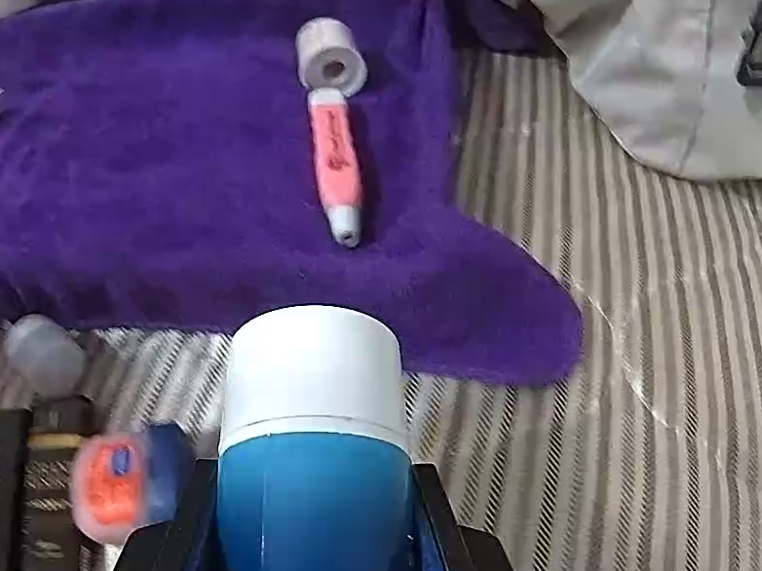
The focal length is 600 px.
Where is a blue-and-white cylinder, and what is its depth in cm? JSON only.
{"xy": [312, 509], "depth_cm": 9.0}
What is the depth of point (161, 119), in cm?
27.5
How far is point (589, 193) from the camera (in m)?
0.228
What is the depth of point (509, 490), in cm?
16.3
